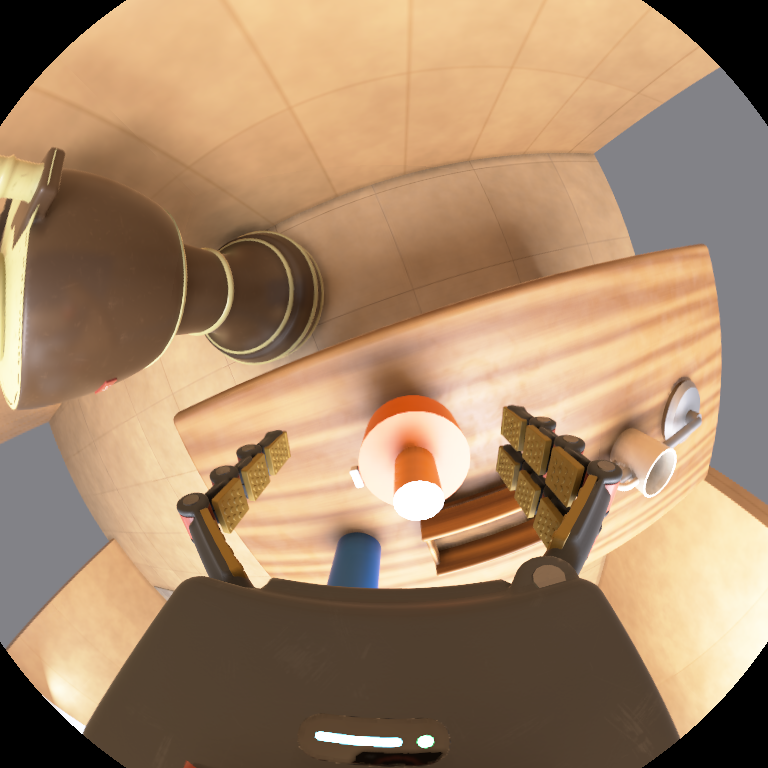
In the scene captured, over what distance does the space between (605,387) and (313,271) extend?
0.956 metres

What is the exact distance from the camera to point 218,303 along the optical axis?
61.0 centimetres

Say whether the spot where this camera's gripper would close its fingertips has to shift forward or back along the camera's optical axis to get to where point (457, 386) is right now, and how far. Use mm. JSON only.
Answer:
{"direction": "forward", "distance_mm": 162}

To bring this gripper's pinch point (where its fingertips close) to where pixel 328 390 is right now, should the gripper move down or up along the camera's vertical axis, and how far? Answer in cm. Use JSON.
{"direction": "up", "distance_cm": 2.8}

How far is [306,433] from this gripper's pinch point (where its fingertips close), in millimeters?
216

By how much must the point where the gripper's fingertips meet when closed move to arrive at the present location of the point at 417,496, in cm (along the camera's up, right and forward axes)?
(-4.3, 1.8, 1.8)

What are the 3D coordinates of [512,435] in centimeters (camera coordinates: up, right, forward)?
(-2.9, 7.1, 14.2)

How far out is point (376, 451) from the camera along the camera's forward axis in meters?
0.237

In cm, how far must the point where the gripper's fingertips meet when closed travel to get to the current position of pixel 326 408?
19.3

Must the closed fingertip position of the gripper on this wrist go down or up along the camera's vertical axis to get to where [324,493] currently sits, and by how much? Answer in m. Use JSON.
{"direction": "down", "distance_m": 0.120}

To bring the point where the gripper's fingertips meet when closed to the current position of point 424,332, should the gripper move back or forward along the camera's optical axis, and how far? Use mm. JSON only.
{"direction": "forward", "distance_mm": 150}

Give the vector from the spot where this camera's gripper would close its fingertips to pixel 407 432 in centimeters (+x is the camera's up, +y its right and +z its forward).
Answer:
(-0.5, 1.4, 6.6)

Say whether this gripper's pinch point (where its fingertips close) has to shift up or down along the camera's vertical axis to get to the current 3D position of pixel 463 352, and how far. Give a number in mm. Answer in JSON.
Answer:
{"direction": "up", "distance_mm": 73}

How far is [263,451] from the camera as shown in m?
0.141

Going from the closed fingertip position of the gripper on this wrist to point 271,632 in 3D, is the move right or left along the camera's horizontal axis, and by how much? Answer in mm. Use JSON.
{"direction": "left", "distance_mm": 24}

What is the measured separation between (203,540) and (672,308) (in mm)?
617

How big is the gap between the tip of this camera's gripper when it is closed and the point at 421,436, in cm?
7.2

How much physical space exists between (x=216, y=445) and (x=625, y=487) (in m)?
0.601

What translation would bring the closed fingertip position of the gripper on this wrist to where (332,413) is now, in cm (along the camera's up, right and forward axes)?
(-0.1, -7.0, 17.7)

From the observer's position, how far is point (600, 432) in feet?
1.089
